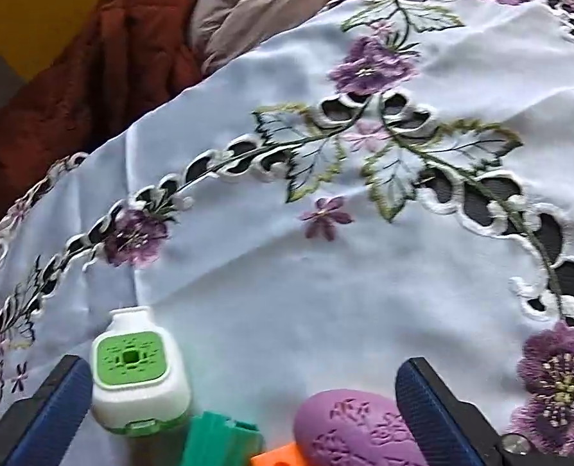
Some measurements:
In camera coordinates, the point at (558, 247) has a depth of 0.15 metres.
As for the point at (123, 420) and the point at (260, 328), the farther away is the point at (260, 328).
Comparing how far the point at (240, 361) and the point at (230, 37) are from the camera, the nearer is the point at (240, 361).
The point at (352, 353) sits 0.17 metres from the camera.
